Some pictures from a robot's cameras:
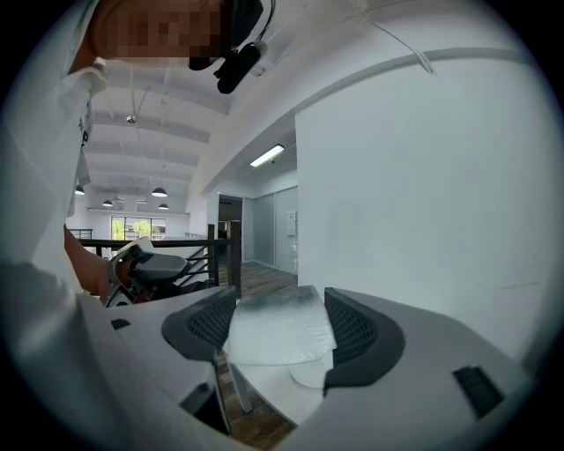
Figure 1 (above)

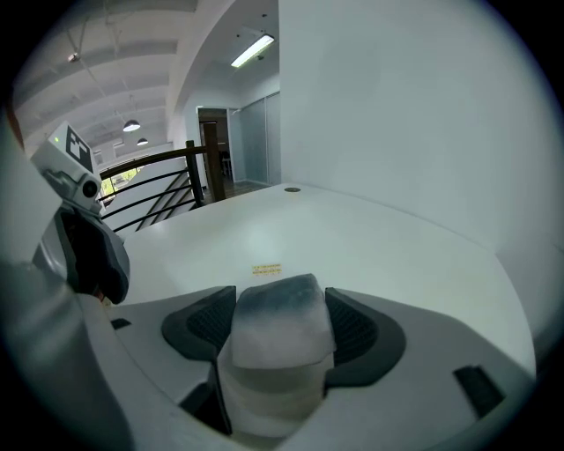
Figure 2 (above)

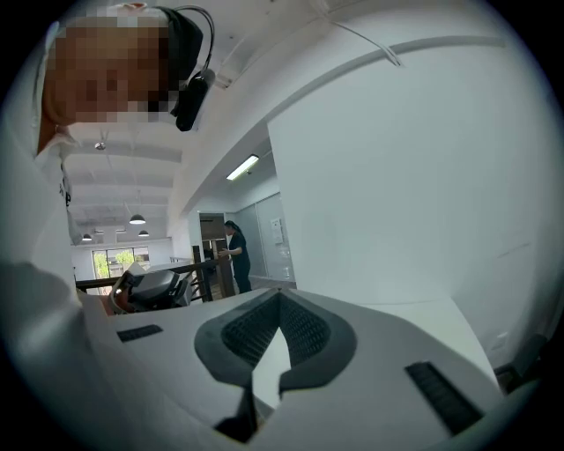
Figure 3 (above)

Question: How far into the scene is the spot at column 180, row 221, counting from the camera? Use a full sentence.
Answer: As far as I can tell, the spot at column 180, row 221 is 375 cm from the camera.

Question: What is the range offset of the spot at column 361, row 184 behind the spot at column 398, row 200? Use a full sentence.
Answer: The camera's distance to the spot at column 361, row 184 is greater than its distance to the spot at column 398, row 200 by 10 cm.

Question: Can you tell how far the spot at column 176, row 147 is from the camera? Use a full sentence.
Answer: In camera coordinates, the spot at column 176, row 147 has a depth of 247 cm.

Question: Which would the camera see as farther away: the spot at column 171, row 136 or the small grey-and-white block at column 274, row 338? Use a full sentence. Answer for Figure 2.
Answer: In terms of distance to the camera, between the spot at column 171, row 136 and the small grey-and-white block at column 274, row 338 the larger belongs to the spot at column 171, row 136.

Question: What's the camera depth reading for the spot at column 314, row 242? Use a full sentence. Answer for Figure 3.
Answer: The spot at column 314, row 242 is at a depth of 74 cm.

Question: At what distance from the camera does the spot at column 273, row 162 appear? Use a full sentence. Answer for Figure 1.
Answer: The spot at column 273, row 162 has a depth from the camera of 309 cm.

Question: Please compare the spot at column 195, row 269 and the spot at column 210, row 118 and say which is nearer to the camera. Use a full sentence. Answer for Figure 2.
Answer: Of the spot at column 195, row 269 and the spot at column 210, row 118, the shallower in depth is the spot at column 195, row 269.

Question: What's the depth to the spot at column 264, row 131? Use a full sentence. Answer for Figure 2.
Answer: In camera coordinates, the spot at column 264, row 131 has a depth of 306 cm.

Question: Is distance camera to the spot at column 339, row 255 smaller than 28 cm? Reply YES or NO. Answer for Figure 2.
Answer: YES.

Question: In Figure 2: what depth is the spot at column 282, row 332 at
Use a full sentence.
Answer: The picture puts the spot at column 282, row 332 at a depth of 6 cm.

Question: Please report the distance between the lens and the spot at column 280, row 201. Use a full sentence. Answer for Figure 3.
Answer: The spot at column 280, row 201 has a depth from the camera of 341 cm.

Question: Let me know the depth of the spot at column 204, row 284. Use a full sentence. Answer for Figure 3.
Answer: The z-distance from the camera to the spot at column 204, row 284 is 143 cm.

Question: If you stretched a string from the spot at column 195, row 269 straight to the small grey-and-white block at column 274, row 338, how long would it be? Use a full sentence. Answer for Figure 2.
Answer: Between the spot at column 195, row 269 and the small grey-and-white block at column 274, row 338, the distance is 15 cm.

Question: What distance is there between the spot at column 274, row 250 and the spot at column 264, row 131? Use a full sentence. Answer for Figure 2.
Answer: Taking depth into account, the spot at column 274, row 250 and the spot at column 264, row 131 are 384 cm apart.

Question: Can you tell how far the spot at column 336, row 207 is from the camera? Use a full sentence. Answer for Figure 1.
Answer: Looking through the camera, the spot at column 336, row 207 is about 70 cm away.

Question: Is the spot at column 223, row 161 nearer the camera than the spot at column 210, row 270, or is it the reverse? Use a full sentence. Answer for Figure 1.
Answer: Between the spot at column 223, row 161 and the spot at column 210, row 270, the one closer to the camera is the spot at column 210, row 270.

